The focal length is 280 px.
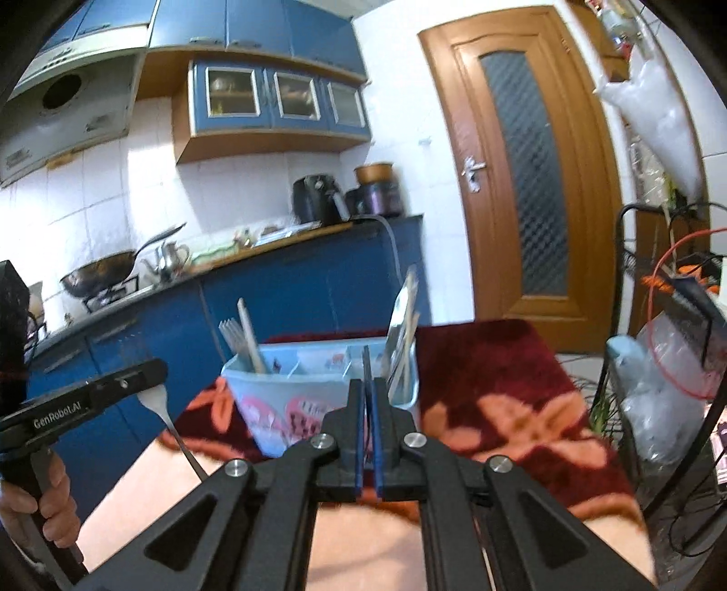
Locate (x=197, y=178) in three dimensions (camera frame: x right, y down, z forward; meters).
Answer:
(-0.797, -0.655, 1.038)

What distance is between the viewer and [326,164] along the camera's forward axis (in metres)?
1.616

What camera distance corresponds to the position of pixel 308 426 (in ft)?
0.794

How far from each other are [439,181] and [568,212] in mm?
715

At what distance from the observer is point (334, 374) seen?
11.26 inches

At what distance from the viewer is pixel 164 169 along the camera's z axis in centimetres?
90.4

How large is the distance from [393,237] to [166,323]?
41.91 inches

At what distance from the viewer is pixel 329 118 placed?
1.207 meters

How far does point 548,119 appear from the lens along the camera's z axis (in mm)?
835

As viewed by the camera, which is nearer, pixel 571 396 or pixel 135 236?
pixel 571 396

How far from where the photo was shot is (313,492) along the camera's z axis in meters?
0.065

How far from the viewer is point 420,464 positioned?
0.072 m

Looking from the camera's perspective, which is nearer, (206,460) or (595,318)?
(206,460)

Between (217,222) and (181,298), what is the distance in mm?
670

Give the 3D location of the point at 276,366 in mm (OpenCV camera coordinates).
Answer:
(-100, 58, 305)

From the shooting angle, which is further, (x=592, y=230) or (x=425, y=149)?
(x=425, y=149)

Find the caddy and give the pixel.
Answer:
[291,387]

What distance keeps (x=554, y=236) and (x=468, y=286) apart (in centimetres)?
58.6

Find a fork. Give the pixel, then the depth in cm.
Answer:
(157, 400), 14.6 cm
